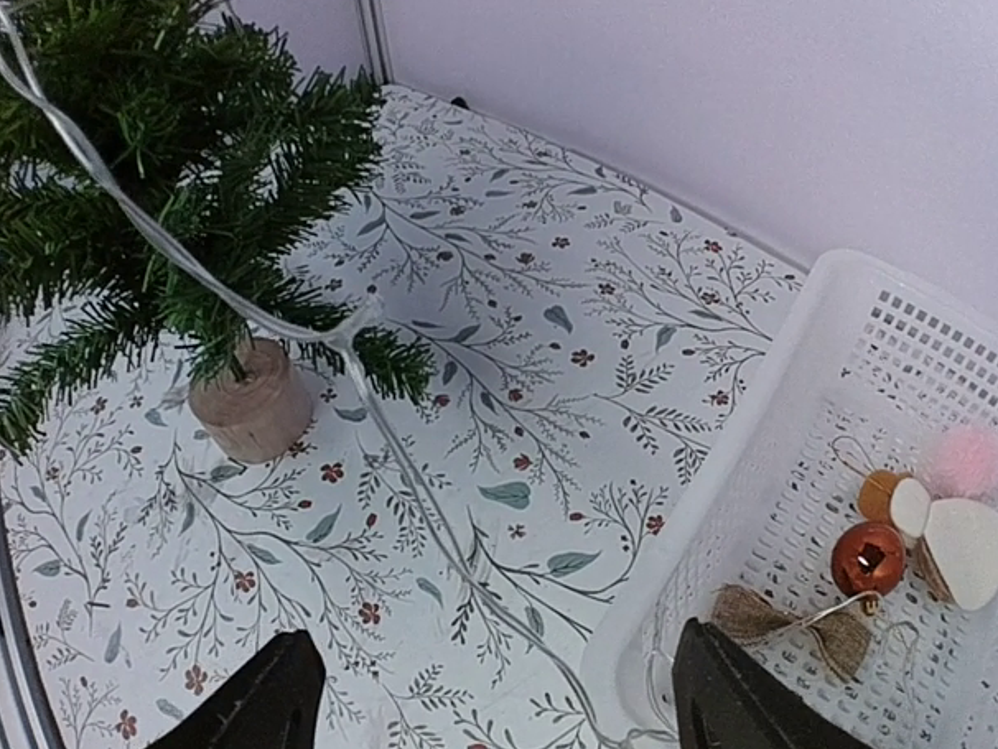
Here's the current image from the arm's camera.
Prompt: Tell me the along-axis distance from the gripper's tips to the shiny copper-red bauble at (870, 550). (Unit: centimetres) Number only.
Response: 12.6

Prompt: How far forward of the tool tip is the pink pompom at (969, 463), along the tool axis? (Unit: centimetres) Number only.
Response: 16.3

Prompt: How far must you still advance to be level with the stump at (256, 417)? (Unit: centimetres) Number only.
Response: 24.2

Prompt: The stump at (256, 417), left or right of the fingertips, and how much? (Unit: centimetres) Number only. Use signs: + is right.
Response: -15.2

